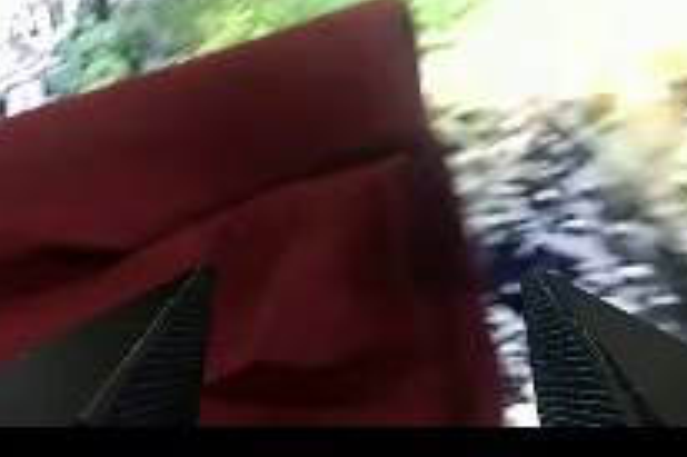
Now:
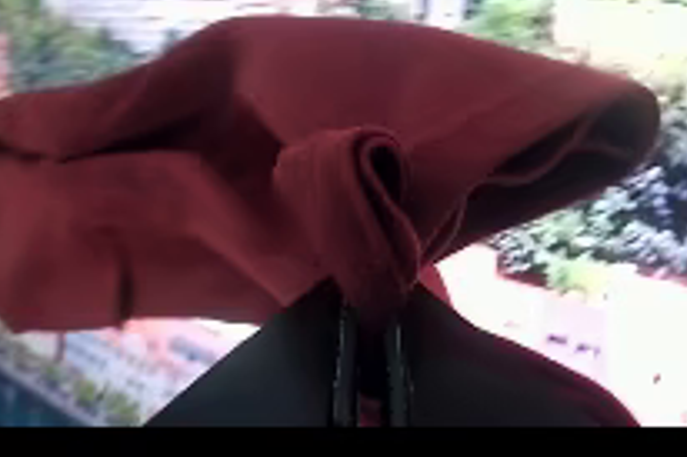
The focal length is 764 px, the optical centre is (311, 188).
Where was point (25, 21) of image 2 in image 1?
out of view
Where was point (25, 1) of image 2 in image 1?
out of view
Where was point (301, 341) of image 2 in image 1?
on the gripper
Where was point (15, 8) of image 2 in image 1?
out of view
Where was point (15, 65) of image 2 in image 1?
out of view
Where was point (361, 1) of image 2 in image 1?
out of view
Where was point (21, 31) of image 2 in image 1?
out of view
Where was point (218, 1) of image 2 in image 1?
out of view
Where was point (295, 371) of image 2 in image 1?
on the gripper
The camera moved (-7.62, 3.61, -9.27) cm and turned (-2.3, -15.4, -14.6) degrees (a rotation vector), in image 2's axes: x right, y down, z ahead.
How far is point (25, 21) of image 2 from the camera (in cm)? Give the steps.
Match in image 1: out of view, so can't triangulate
Estimated depth: about 60.2 cm
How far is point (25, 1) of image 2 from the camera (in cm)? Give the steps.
Match in image 1: out of view, so can't triangulate
Estimated depth: about 60.1 cm
